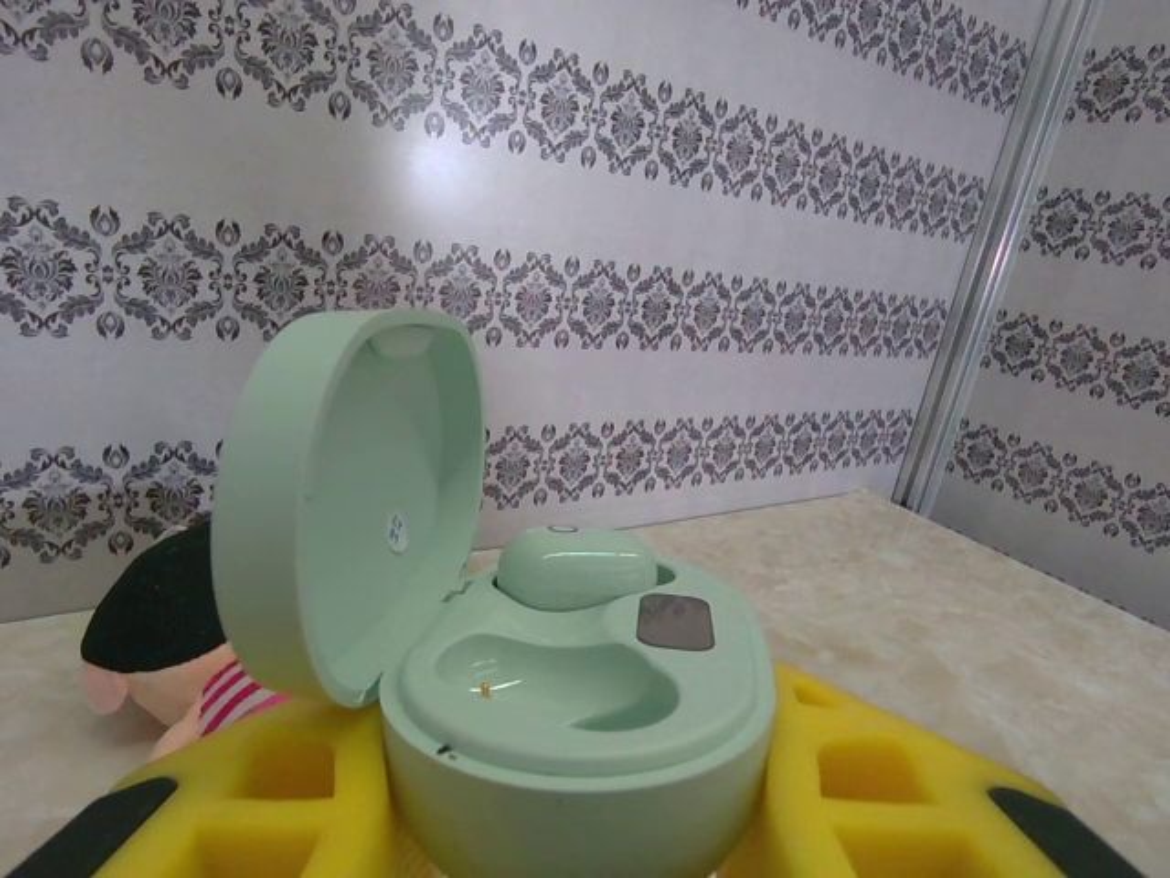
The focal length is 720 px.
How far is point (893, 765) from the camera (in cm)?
6.8
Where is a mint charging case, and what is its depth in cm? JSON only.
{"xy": [571, 741], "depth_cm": 5.8}
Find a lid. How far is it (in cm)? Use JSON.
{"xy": [351, 461], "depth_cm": 8.3}
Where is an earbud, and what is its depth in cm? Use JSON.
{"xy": [554, 567], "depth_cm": 9.0}
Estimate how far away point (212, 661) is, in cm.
32.1
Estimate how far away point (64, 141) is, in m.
0.355
